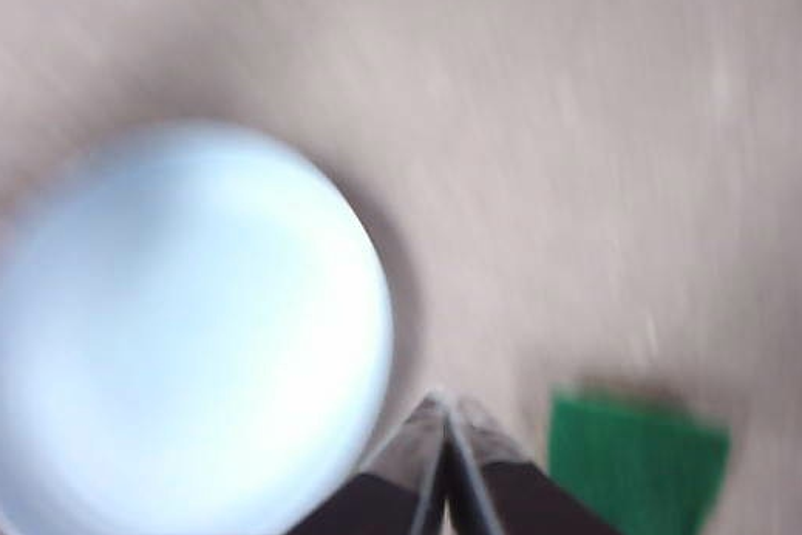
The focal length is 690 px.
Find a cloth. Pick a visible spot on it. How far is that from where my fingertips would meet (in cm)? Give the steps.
Where the fingertips would meet: pixel (447, 409), depth ≈ 13.4 cm
Cloth: pixel (637, 463), depth ≈ 25.7 cm
Forward = object depth - fingertip depth = 25.7 - 13.4 = 12.3 cm
Right of the fingertips ≈ 7.0 cm
Down from the fingertips ≈ 4.3 cm
Distance = sqrt(forward^2 + right^2 + down^2) = sqrt(12.3^2 + 7.0^2 + 4.3^2) = 14.8 cm
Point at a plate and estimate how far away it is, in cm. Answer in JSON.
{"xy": [172, 337], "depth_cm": 33.4}
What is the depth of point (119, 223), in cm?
35.5
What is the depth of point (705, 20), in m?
0.36
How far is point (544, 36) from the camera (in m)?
0.37
